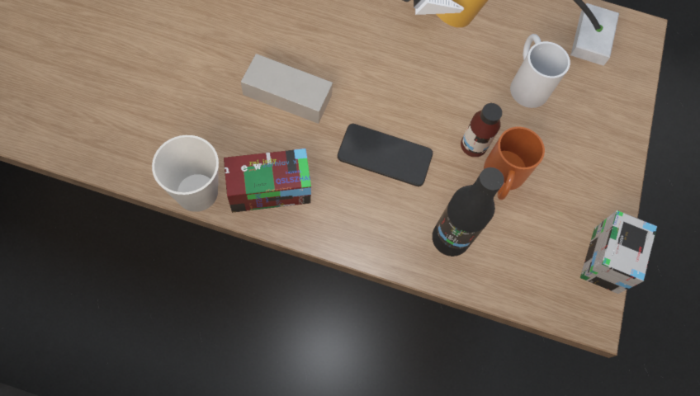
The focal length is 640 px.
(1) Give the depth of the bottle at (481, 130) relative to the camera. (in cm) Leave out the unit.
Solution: 96.8
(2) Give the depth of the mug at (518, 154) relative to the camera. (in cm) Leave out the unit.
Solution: 104.2
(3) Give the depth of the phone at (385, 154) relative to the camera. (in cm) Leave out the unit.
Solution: 102.6
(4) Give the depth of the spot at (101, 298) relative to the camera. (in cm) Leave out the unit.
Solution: 154.0
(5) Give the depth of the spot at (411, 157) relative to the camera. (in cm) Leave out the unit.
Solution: 102.7
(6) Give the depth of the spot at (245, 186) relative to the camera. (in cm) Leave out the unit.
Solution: 92.4
